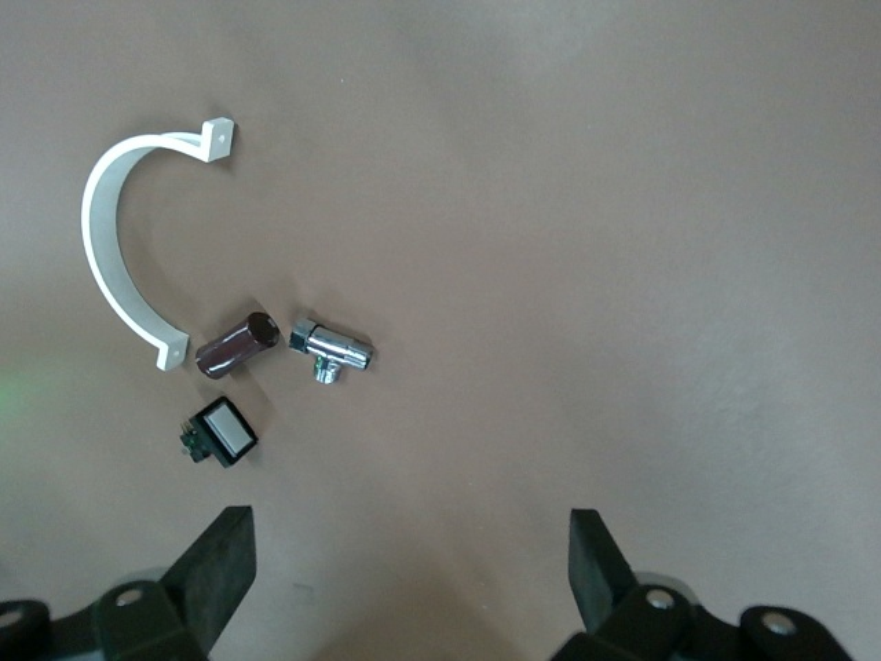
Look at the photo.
Question: Where in the image can you see the small black switch? (Use None if it's out of view.)
Answer: (x=220, y=431)

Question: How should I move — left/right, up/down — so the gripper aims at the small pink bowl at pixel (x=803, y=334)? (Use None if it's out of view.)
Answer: None

Question: Give the pixel coordinates of the chrome fitting. (Use None if it's out of view.)
Answer: (x=332, y=349)

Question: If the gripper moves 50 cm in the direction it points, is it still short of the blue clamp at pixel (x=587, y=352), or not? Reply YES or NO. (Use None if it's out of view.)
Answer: None

Question: Give a pixel on a white curved clamp, and its distance along the optical axis in cm. (Use None if it's out of view.)
Answer: (x=103, y=262), 39.7 cm

